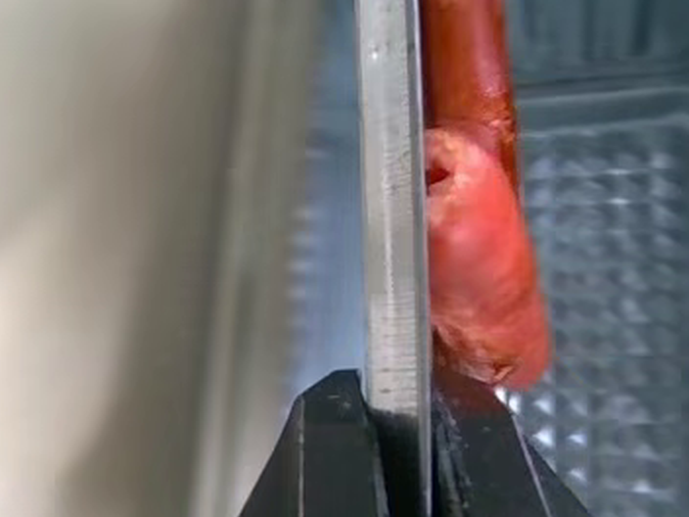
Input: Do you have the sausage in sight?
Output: Yes.
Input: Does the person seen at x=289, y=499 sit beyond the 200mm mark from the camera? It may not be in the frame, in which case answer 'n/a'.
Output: n/a
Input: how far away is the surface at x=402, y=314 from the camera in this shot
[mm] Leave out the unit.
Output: 76
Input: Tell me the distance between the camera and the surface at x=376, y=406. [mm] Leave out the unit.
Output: 75
